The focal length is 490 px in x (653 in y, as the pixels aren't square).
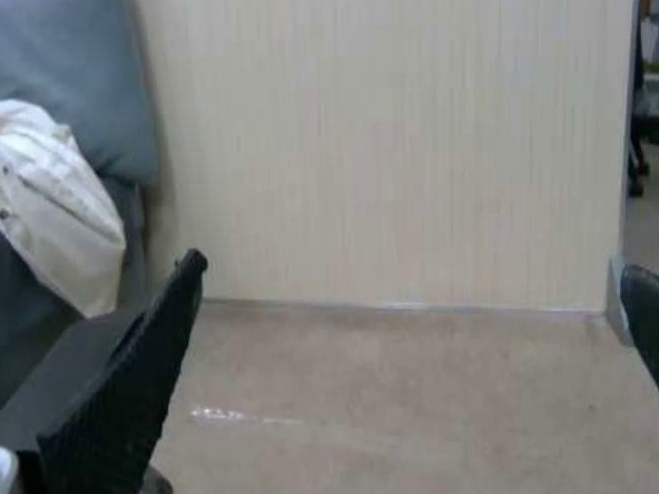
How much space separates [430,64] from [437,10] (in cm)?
8.3

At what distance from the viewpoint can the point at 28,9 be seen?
3.828ft

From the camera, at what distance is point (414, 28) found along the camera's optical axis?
106.2 centimetres

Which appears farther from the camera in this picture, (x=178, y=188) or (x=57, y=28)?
(x=178, y=188)

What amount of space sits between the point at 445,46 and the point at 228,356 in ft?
2.231

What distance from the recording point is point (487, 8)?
1.013m

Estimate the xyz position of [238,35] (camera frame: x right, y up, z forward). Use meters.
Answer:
(-0.204, 0.363, 1.176)

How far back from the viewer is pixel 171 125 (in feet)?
4.162

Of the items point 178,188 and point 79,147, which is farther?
point 178,188

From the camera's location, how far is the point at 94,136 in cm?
116.4

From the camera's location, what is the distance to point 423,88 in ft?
3.540

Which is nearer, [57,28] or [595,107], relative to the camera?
[595,107]

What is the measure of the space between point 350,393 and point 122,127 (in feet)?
2.339

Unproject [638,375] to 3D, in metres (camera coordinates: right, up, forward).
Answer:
(0.565, -0.176, 0.837)

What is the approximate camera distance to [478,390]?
0.858 meters

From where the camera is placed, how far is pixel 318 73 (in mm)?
1140

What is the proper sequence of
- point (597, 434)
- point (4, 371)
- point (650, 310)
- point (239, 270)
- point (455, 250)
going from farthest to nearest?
point (239, 270) → point (455, 250) → point (4, 371) → point (597, 434) → point (650, 310)

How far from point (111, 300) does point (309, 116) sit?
531 mm

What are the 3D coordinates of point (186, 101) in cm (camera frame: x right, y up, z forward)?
(-34.2, 26.3, 124.5)

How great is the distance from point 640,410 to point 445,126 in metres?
0.579

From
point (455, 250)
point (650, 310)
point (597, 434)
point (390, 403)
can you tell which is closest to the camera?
point (650, 310)

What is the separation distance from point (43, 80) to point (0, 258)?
0.380m

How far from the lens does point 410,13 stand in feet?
3.473
